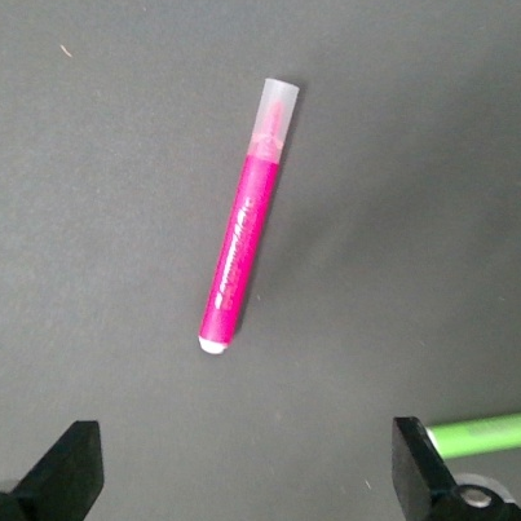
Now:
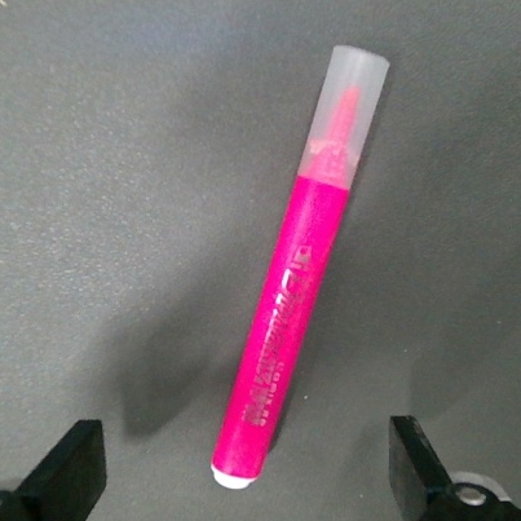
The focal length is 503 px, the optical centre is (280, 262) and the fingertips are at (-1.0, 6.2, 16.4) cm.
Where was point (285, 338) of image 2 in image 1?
[241, 254]
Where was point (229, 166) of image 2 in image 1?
[206, 150]
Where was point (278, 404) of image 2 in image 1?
[240, 296]
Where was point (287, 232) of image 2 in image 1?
[241, 189]
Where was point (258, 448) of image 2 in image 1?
[227, 323]
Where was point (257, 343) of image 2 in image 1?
[225, 256]
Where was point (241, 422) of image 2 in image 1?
[216, 307]
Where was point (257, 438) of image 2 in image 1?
[229, 318]
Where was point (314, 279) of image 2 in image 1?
[259, 218]
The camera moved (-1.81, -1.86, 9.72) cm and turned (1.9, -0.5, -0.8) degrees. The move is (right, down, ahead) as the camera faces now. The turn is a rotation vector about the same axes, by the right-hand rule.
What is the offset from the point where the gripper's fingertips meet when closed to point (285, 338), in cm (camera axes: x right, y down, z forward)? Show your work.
In image 1: (241, 254)
Lens distortion: small
Without the rotation = (241, 254) rotated by (-1.9, 0.5, 0.8) degrees = (245, 270)
Disparity in y = 270 - 338 = -68 px
Pixels from centre = 270 - 262 = 8 px
Depth = (focal length × move down - pixels from centre × move ahead) / disparity = (503 × (-1.86) - 8 × 9.72) / (-68) = (-935.58 - 77.76) / (-68) = -1013.34 / (-68) = 14.9 cm
Right of the camera = (x - centre x) × depth / focal length = (285 - 280) × 14.9 / 503 = 0.1 cm
Down from the camera = (y - centre y) × depth / focal length = (338 - 262) × 14.9 / 503 = 2.3 cm
Offset = (right, down, depth) - fingertips = (0.1, 2.3, 14.9) - (-1.0, 6.2, 16.4) = (1.1, -3.9, -1.5) cm
Between the fingers? no
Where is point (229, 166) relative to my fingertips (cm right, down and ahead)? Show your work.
In image 1: (206, 150)
Lens distortion: small
Without the rotation = (206, 150) rotated by (-1.9, 0.5, 0.8) degrees = (212, 167)
Disparity in x = 212 - 229 = -17 px
Pixels from centre = 212 - 280 = -68 px
Depth = (focal length × move right - pixels from centre × move ahead) / disparity = (503 × (-1.81) - (-68) × 9.72) / (-17) = (-910.43 - (-660.96)) / (-17) = -249.47 / (-17) = 14.7 cm
Right of the camera = (x - centre x) × depth / focal length = (229 - 280) × 14.7 / 503 = -1.5 cm
Down from the camera = (y - centre y) × depth / focal length = (166 - 262) × 14.7 / 503 = -2.8 cm
Offset = (right, down, depth) - fingertips = (-1.5, -2.8, 14.7) - (-1.0, 6.2, 16.4) = (-0.5, -9.0, -1.7) cm
Between the fingers? no
